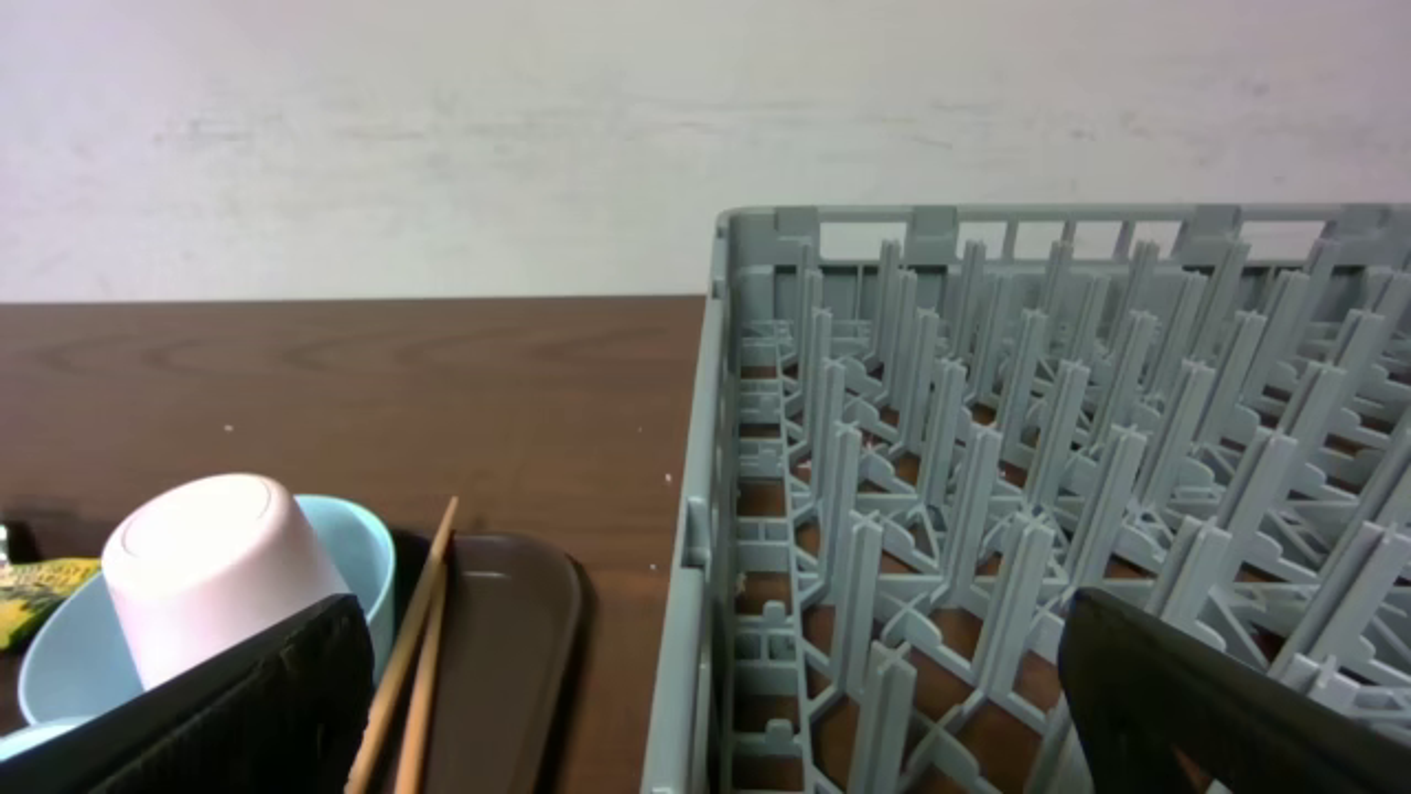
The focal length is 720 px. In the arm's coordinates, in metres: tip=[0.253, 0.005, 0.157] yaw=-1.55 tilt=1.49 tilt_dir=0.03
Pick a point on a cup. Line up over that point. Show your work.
Cup: pixel (217, 565)
Going straight down, the gripper lands: below the picture
Error right in the picture: about -0.160 m
Error up in the picture: about 0.105 m
Picture right, in the arm's axes = (cos(yaw), sin(yaw)) = (cos(-1.55), sin(-1.55)) = (0.021, -1.000)
Picture up, in the arm's axes = (-sin(yaw), cos(yaw)) = (1.000, 0.021)
Move = error right * picture right + error up * picture up = -0.160 * (0.021, -1.000) + 0.105 * (1.000, 0.021) = (0.102, 0.162) m
Goal = tip + move = (0.253, 0.005) + (0.102, 0.162) = (0.355, 0.167) m
Length of the move = sqrt(0.102^2 + 0.162^2) = 0.191 m
Lined up before moving (within 0.02 m)? 0.191 >= 0.02, so no
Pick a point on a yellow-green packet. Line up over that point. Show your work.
Yellow-green packet: pixel (36, 583)
Going straight down, the gripper lands: below the picture
Error right in the picture: about -0.306 m
Error up in the picture: about 0.168 m
Picture right, in the arm's axes = (cos(yaw), sin(yaw)) = (cos(-1.55), sin(-1.55)) = (0.021, -1.000)
Picture up, in the arm's axes = (-sin(yaw), cos(yaw)) = (1.000, 0.021)
Move = error right * picture right + error up * picture up = -0.306 * (0.021, -1.000) + 0.168 * (1.000, 0.021) = (0.162, 0.310) m
Goal = tip + move = (0.253, 0.005) + (0.162, 0.310) = (0.415, 0.315) m
Length of the move = sqrt(0.162^2 + 0.310^2) = 0.350 m
Lined up before moving (within 0.02 m)? 0.350 >= 0.02, so no
